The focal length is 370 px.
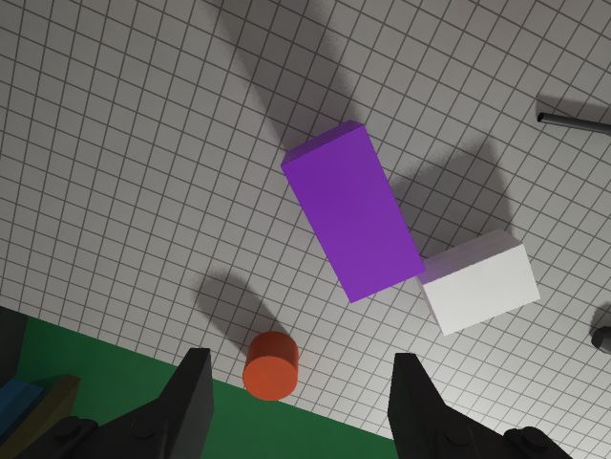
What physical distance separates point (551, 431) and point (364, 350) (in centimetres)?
18.3

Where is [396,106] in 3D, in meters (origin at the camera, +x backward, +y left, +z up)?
(-0.231, -0.057, 0.077)

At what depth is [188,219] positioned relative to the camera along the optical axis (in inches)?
10.02

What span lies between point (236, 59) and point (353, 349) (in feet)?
0.727

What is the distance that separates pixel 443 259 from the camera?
25.2cm

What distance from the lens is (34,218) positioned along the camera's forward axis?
0.836 feet

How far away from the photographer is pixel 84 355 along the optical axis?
1261mm

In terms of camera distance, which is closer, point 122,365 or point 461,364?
point 461,364

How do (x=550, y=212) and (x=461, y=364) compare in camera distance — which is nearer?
(x=550, y=212)

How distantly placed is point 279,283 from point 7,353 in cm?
134.1

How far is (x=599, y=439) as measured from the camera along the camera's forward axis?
1.037 feet

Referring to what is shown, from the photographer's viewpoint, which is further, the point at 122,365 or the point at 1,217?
the point at 122,365

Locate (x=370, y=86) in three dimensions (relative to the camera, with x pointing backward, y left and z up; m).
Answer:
(-0.227, -0.040, 0.088)

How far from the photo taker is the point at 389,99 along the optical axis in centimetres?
22.9

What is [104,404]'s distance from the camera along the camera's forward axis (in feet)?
4.361

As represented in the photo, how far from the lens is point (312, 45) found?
220 millimetres

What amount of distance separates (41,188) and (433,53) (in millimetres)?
268

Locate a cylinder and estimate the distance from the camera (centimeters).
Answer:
(271, 366), 25.8 centimeters

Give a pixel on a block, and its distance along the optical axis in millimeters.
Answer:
(352, 210), 191 millimeters
